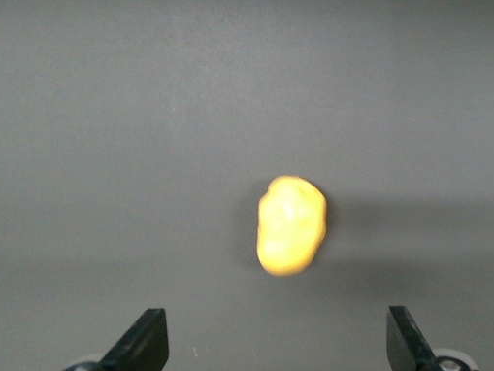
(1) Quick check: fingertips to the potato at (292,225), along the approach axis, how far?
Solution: Around 17.6 centimeters to go.
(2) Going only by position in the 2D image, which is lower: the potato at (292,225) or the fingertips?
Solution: The fingertips are lower in the 2D image.
